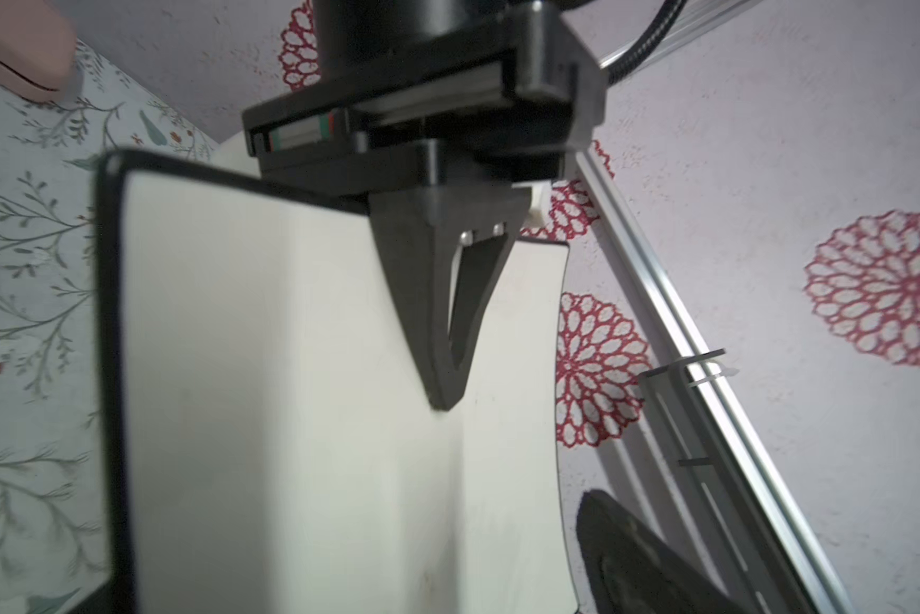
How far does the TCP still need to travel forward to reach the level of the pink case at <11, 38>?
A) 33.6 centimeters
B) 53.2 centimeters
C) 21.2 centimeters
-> C
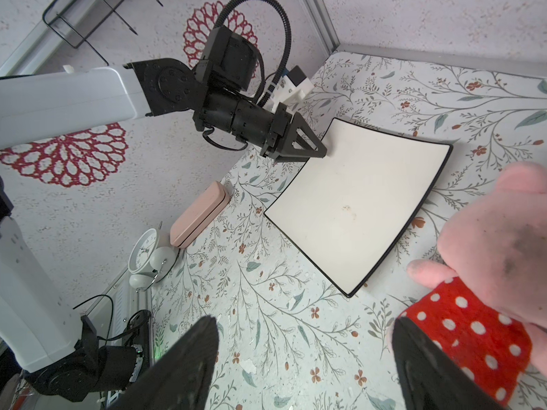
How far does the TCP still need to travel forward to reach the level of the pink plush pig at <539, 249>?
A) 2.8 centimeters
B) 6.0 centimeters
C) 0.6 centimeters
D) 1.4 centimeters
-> B
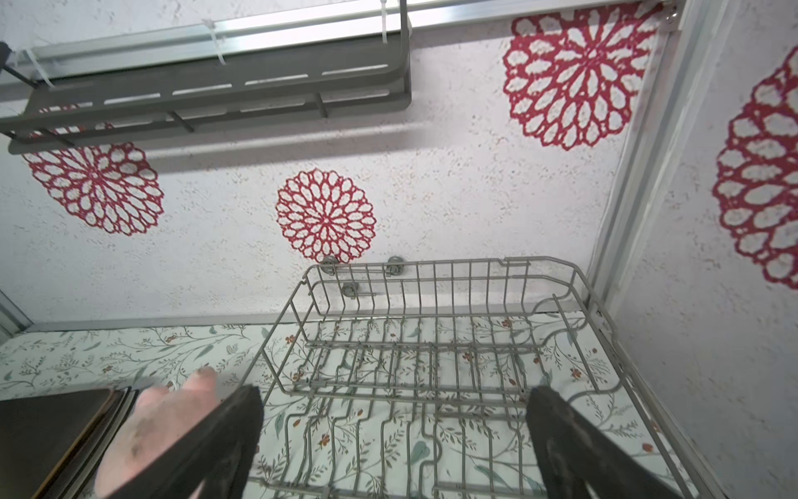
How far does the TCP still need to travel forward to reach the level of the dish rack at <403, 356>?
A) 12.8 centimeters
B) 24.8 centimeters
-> B
